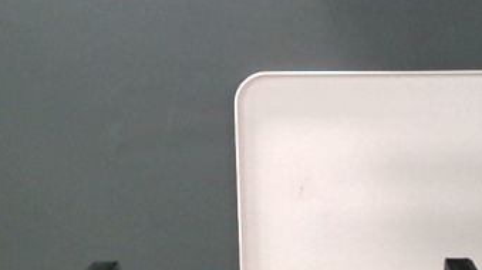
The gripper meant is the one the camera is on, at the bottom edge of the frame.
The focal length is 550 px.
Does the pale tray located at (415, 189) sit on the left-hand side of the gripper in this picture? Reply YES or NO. NO
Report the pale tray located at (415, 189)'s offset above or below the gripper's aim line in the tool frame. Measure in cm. 13.0 cm down
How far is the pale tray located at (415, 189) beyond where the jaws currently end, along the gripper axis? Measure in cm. 41.4 cm
